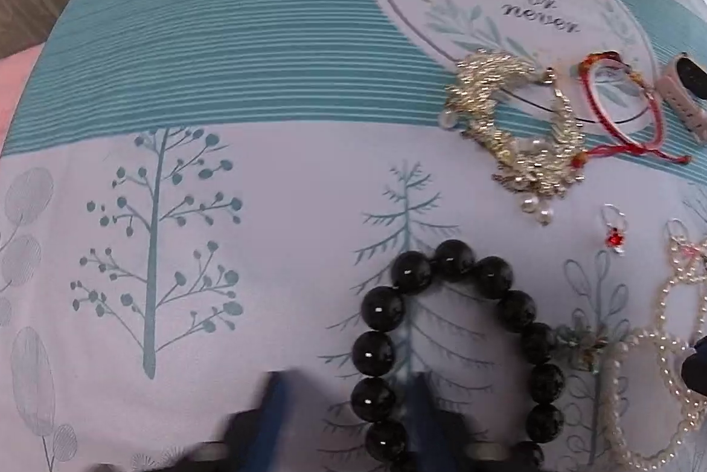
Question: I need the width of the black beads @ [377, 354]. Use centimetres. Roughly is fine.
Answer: about 1cm

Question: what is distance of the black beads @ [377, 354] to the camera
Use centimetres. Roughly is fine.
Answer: about 9cm

